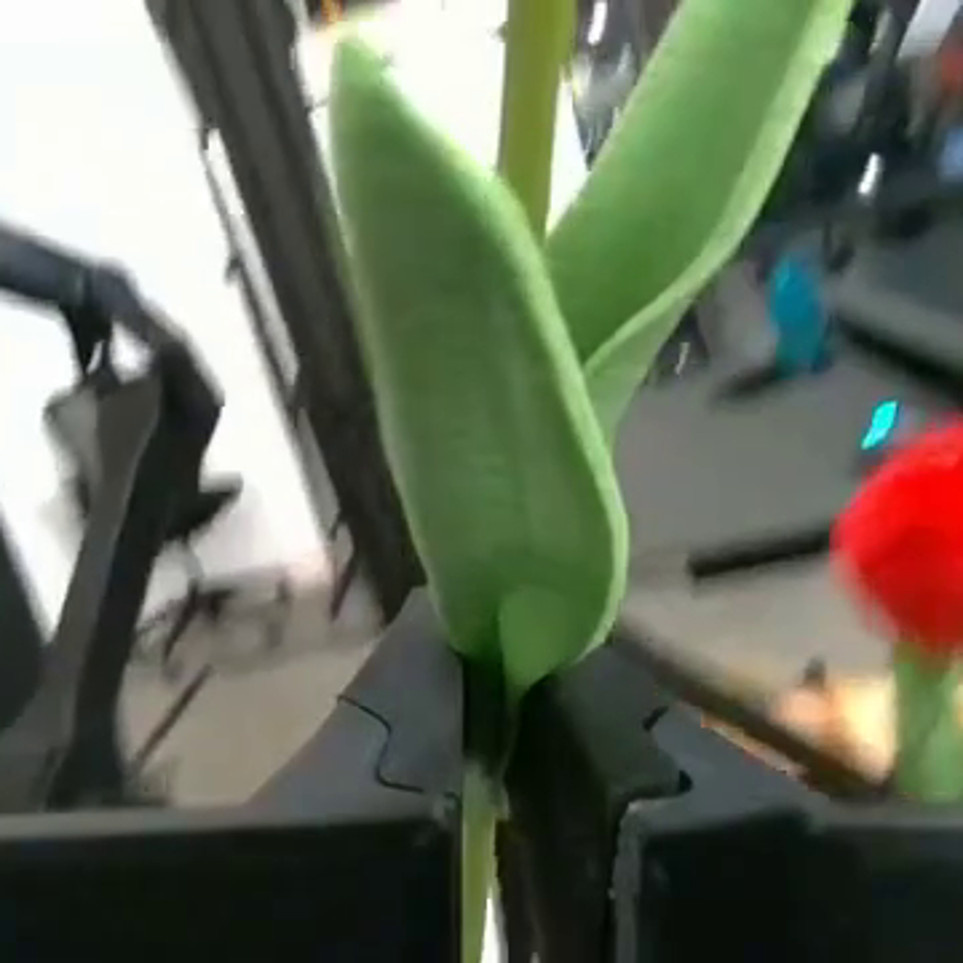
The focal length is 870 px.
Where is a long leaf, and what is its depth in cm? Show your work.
Pixel: (654, 226)
Endpoints: (607, 145), (749, 225)
Size in the image = √((749 - 607)² + (225 - 145)²) = 163 px
Actual size ≈ 1.6 cm
Distance = focal length × actual size / size in the image = 870 × 1.6 / 163 = 8.5 cm
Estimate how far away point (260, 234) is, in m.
0.368
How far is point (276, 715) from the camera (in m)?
2.984
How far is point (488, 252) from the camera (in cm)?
6.9
